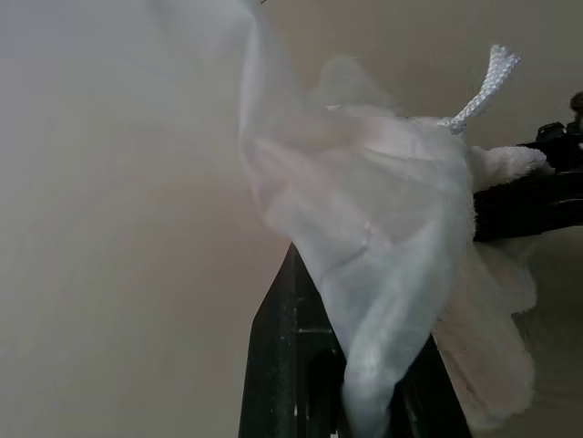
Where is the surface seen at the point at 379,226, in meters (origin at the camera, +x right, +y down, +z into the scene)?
(0.017, 0.001, 0.069)

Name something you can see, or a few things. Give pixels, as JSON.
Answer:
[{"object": "thin translucent drawstring bag", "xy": [364, 210]}]

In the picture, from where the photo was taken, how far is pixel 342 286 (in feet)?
0.213

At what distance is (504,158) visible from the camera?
0.140 metres

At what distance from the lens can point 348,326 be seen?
0.062m

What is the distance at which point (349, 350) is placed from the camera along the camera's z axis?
0.060m

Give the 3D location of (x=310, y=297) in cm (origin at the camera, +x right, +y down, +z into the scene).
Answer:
(0.3, 1.4, 6.4)

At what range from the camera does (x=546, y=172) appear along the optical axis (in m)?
0.139

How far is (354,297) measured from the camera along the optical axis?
64 millimetres

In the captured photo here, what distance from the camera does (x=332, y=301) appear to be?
0.064m

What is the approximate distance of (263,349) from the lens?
2.41 inches
